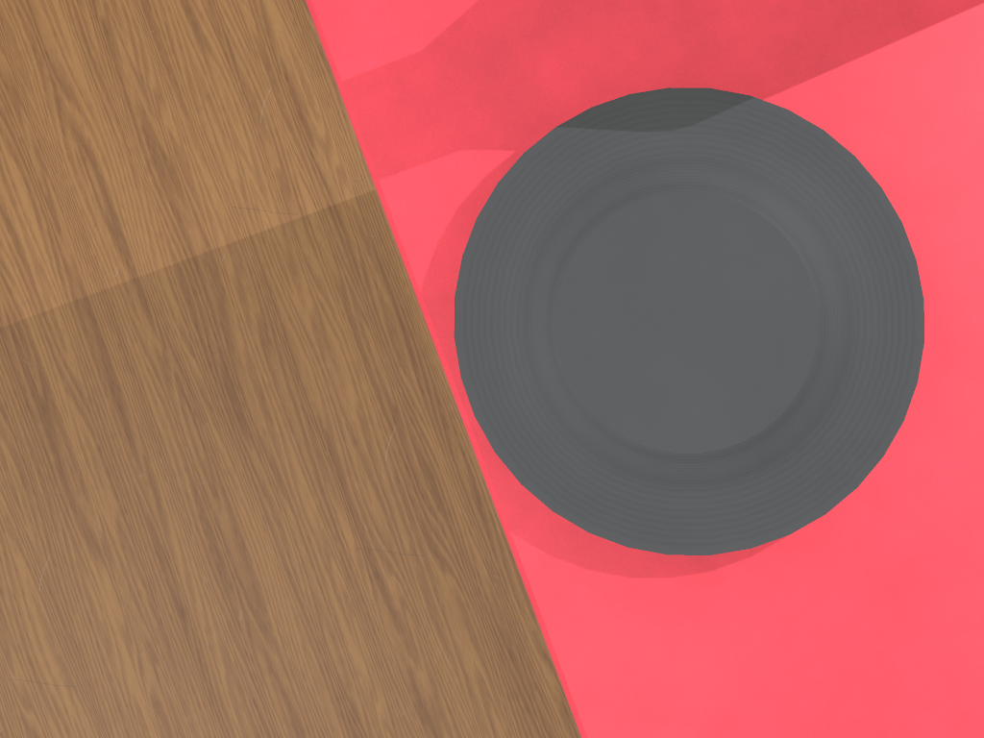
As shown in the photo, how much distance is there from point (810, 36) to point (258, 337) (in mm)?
883

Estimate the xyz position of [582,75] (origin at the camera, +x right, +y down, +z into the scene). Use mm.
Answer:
(36, -117, 764)

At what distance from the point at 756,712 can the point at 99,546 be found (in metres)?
0.926

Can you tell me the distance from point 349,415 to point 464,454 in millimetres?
100

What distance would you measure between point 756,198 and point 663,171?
0.125ft

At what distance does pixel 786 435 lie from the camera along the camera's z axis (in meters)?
0.745

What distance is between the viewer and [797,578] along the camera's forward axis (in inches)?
29.42

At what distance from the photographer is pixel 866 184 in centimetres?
74.6

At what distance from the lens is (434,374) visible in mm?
1580

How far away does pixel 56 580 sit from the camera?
1.564m

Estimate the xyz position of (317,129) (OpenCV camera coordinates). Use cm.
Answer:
(-14.5, -19.9, 159.7)

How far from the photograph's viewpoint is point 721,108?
2.458 feet

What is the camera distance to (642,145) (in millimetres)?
750

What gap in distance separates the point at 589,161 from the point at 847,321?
0.118m

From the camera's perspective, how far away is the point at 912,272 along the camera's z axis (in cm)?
74.3

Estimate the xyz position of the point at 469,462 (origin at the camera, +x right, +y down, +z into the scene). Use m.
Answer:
(-0.019, 0.077, 1.574)

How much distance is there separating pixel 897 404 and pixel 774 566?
0.079 m

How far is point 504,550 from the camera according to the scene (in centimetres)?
156.8
